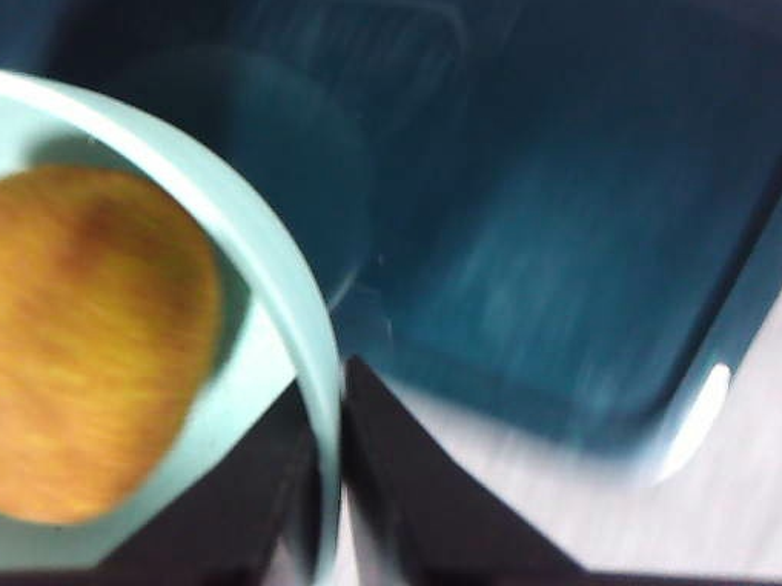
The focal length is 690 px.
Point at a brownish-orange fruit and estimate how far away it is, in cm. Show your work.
Position in the image: (65, 297)
Edges: (44, 522), (77, 167)
Size in the image = √((77 − 44)² + (522 − 167)²) = 357 px
Real size ≈ 6.2 cm
Distance = focal length × real size / size in the image = 690 × 6.2 / 357 = 12.0 cm
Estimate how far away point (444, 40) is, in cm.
17.5
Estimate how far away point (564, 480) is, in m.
0.204
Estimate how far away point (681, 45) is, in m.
0.171
